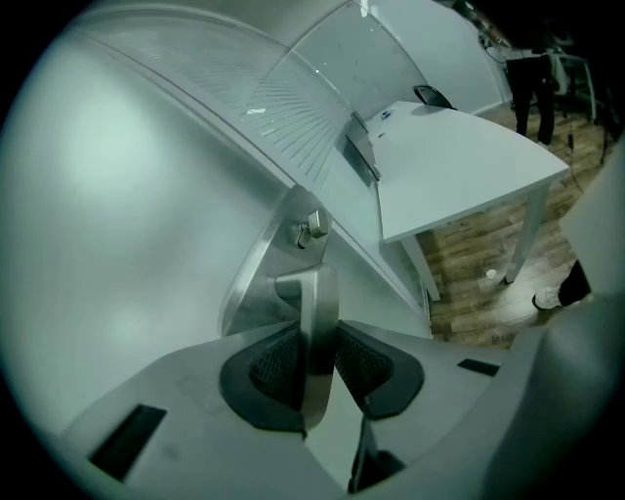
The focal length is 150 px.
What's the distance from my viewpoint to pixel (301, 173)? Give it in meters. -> Approx. 0.23m
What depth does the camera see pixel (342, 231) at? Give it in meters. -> Approx. 0.27m
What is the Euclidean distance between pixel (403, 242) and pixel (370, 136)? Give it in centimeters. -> Approx. 113cm
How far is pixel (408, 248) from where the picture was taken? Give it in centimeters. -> Approx. 46cm
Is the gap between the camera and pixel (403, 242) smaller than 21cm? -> Nope
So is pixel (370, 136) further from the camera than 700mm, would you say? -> Yep
